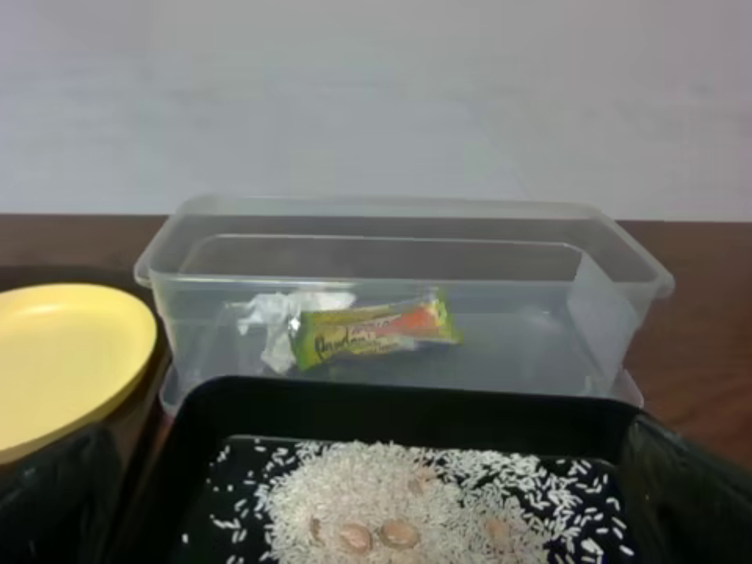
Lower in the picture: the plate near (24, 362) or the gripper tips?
The gripper tips are lower in the picture.
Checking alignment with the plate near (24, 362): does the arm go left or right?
Left.
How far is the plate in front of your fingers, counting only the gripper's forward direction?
236 mm in the pointing direction.
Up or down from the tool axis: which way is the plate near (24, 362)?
You'd move down.
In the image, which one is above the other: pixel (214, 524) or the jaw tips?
The jaw tips appear above pixel (214, 524) in the image.
